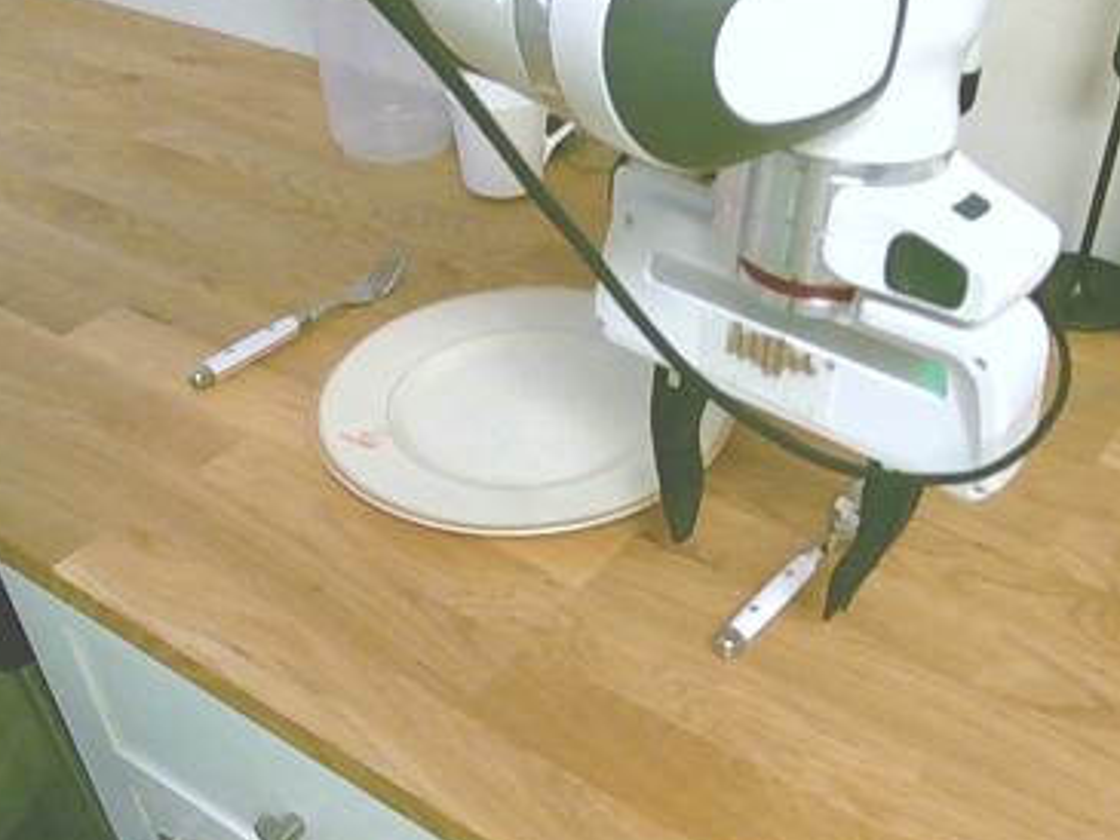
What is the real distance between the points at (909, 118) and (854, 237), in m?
0.044
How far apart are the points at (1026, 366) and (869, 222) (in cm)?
8.1
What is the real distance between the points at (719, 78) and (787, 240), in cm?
11.0
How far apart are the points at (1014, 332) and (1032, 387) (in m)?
0.027
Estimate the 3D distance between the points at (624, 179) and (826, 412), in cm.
13.7
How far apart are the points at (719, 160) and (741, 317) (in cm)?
14.2
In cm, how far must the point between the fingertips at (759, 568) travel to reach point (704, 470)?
5.4
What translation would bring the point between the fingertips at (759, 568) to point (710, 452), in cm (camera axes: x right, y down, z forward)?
-2.4, -5.6, -0.3
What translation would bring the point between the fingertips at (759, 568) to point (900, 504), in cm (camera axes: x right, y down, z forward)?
5.2, -3.3, -6.9
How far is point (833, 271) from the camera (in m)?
0.441
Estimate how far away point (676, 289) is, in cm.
52.0
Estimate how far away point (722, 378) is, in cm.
52.4
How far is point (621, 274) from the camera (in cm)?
53.6
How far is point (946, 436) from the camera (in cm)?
46.4
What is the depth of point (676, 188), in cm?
51.4
